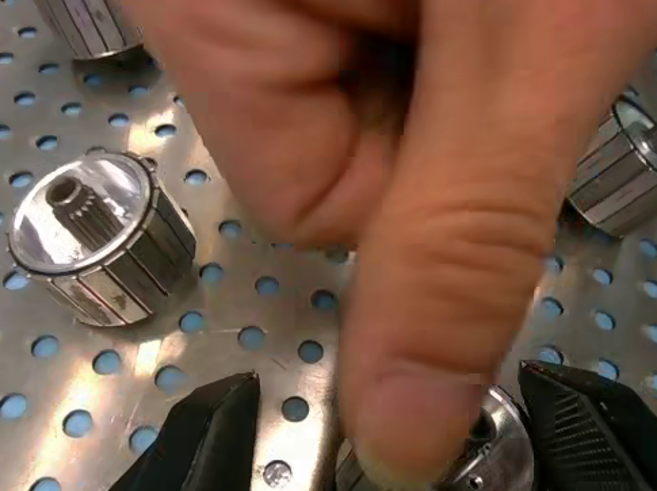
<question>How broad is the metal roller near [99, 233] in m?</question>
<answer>Around 0.039 m, I'd say.</answer>
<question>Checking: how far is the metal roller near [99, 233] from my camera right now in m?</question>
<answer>Maybe 0.117 m.</answer>
